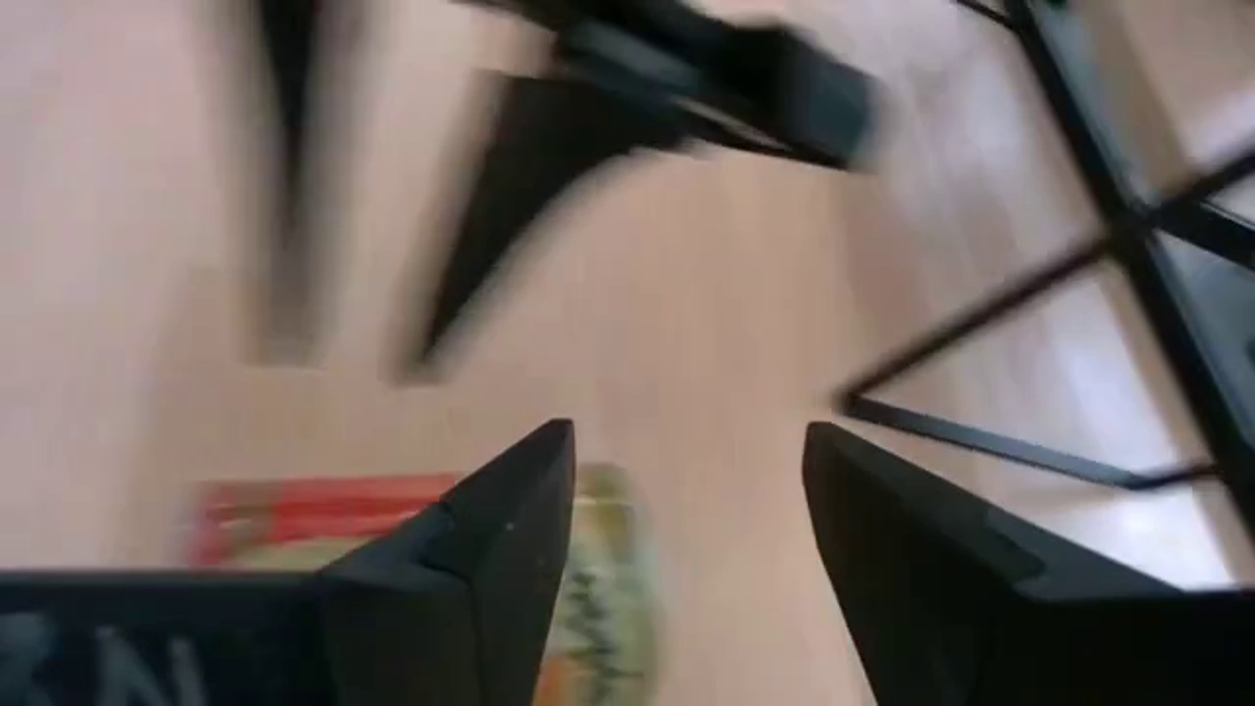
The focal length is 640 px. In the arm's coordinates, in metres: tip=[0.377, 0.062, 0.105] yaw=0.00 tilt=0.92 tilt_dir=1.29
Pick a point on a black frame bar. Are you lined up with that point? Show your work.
Black frame bar: at (1183, 214)
Spot straight below the gripper: (532, 576)
Gap right in the picture ≈ 0.139 m
Gap up in the picture ≈ 0.080 m
Picture right, in the arm's axes = (cos(yaw), sin(yaw)) = (cos(0.00), sin(0.00)) = (1.000, 0.000)
Picture up, in the arm's axes = (-sin(yaw), cos(yaw)) = (0.000, 1.000)
Move = gap right × picture right + gap up × picture up = 0.139 × (1.000, 0.000) + 0.080 × (0.000, 1.000) = (0.139, 0.080) m
Target = tip + move = (0.377, 0.062) + (0.139, 0.080) = (0.516, 0.142) m
Length of the move = √(0.139² + 0.080²) = 0.160 m
Lined up (within 0.02 m)? 0.160 ≥ 0.02, so no
